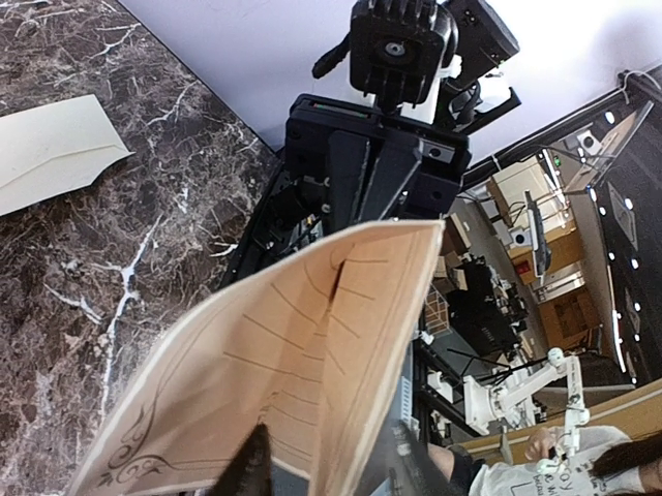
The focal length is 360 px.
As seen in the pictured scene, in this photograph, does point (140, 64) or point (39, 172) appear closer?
point (39, 172)

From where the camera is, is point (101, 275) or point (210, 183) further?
point (210, 183)

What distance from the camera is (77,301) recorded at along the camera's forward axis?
297 millimetres

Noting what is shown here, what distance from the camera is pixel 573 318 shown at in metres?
4.52

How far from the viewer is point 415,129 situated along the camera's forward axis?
7.18 inches

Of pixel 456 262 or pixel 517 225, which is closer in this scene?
pixel 517 225

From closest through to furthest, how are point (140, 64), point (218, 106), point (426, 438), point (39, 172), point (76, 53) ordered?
point (39, 172) < point (76, 53) < point (140, 64) < point (218, 106) < point (426, 438)

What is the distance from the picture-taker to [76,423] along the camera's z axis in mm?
245

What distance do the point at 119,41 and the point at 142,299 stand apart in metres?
0.45

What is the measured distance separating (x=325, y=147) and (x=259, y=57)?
1.815ft

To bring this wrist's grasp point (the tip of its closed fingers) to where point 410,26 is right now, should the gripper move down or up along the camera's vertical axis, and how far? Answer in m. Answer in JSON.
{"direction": "up", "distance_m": 0.138}

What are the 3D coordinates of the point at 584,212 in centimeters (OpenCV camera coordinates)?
(406.8, -57.7, 444.8)

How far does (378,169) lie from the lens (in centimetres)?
16.2

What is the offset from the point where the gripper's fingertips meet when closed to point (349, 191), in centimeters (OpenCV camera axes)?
(1.0, -8.0, 6.7)

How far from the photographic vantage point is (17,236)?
0.26 metres

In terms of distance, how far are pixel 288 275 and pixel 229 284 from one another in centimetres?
38.9

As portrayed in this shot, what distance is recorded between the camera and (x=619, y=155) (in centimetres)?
43.8

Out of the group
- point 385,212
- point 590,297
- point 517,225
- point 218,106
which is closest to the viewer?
point 385,212

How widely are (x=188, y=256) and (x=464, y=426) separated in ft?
2.75

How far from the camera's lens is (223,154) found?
1.894ft

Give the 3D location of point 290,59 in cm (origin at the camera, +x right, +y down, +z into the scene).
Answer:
(-6.2, -36.6, 61.6)

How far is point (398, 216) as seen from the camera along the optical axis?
201mm

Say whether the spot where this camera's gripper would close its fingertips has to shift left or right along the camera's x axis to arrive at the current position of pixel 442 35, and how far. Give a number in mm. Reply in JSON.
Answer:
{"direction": "right", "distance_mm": 43}

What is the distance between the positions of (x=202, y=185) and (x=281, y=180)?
195mm

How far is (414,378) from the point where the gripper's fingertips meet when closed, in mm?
740

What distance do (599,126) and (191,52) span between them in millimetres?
869

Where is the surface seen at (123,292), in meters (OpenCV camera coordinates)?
(-0.217, 0.047, 0.345)
